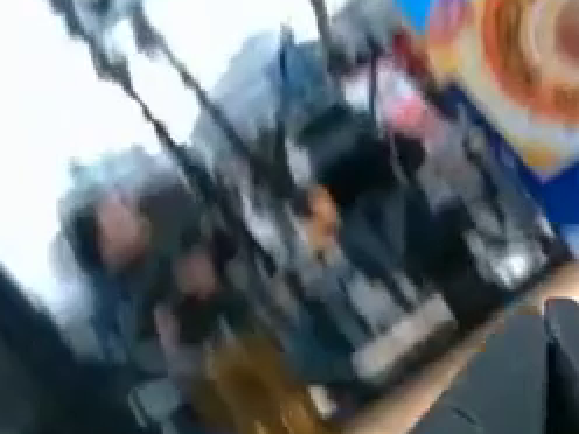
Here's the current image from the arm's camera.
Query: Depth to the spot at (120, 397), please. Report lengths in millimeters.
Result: 813mm
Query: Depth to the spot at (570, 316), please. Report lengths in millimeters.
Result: 90mm
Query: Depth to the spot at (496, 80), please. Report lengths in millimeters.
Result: 578mm
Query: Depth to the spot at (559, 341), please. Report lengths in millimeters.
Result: 84mm
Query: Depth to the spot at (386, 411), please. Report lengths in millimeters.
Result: 758mm
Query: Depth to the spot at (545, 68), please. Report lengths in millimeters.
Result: 553mm
